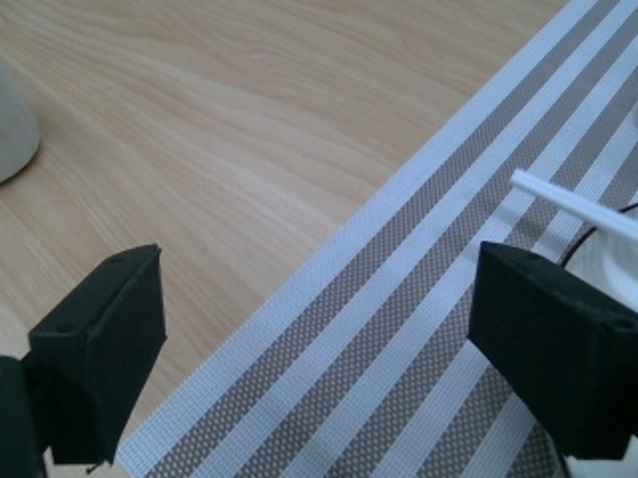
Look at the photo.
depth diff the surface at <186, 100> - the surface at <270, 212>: 1.6 in
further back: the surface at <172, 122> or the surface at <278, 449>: The surface at <172, 122>
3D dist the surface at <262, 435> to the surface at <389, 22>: 10.6 in
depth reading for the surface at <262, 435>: 6.1 in
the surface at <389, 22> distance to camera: 11.7 in
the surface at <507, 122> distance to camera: 9.8 in
